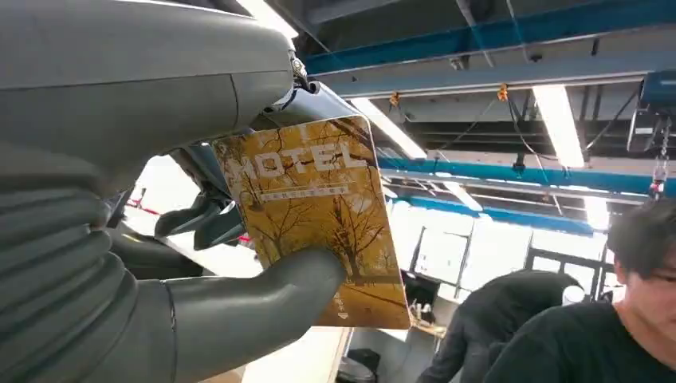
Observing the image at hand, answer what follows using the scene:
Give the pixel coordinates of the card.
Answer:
(315,219)

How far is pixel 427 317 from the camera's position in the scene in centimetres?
239.5

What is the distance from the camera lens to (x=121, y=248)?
68.6 cm

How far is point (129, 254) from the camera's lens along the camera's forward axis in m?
0.680
